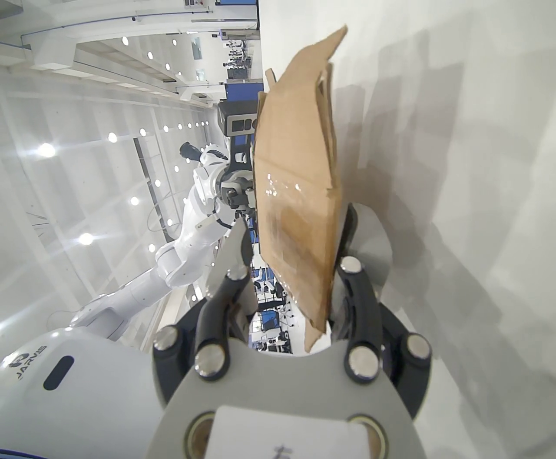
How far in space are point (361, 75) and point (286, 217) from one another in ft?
0.36

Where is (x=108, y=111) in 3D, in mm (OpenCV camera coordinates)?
(-4077, -2456, 4550)

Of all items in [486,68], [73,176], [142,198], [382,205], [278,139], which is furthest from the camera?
[142,198]

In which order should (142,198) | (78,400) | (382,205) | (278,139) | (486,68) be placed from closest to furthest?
(486,68), (278,139), (382,205), (78,400), (142,198)

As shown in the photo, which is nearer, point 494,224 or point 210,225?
point 494,224

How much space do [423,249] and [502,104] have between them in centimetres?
6.4

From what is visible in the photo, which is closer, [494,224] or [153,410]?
[494,224]

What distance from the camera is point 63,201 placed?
11.423ft

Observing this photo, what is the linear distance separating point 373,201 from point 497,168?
72mm

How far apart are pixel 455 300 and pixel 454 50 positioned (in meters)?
0.10

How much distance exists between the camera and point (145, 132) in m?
5.64

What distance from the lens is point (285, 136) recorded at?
0.10 metres

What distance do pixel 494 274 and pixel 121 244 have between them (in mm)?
6039

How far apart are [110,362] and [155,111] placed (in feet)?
24.07

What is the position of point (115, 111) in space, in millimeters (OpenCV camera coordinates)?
(-4065, -2555, 4735)

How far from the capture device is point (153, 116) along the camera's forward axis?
230.83 inches

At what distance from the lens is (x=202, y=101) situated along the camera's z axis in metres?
6.32

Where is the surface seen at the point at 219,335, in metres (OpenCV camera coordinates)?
(-0.020, 0.037, 0.064)

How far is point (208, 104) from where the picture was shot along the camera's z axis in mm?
6355

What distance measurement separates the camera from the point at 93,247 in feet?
13.09

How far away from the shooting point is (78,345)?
0.38 metres

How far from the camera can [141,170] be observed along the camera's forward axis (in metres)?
5.50

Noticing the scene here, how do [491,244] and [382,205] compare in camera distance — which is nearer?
[491,244]
